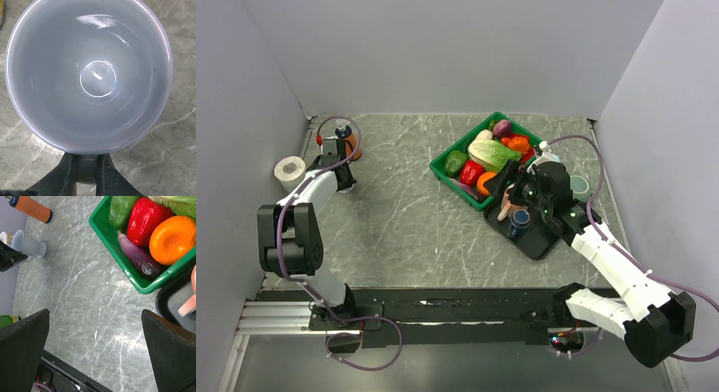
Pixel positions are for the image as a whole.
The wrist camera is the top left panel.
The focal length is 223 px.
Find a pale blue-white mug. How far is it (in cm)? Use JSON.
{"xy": [88, 74], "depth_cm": 14.8}
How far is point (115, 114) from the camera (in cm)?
13.6
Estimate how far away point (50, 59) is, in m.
0.130
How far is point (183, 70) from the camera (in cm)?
20.1
